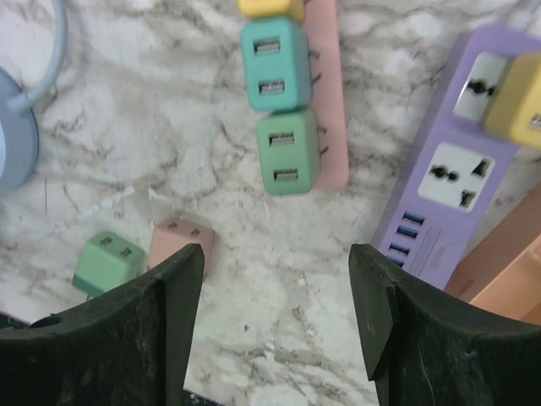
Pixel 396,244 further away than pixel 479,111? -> Yep
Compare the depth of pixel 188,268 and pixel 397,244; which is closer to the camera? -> Pixel 188,268
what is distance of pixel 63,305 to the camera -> ~0.345 metres
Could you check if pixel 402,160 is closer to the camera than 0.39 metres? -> Yep
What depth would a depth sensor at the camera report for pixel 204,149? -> ~0.268 metres
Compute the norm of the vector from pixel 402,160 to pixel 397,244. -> ~0.057 metres
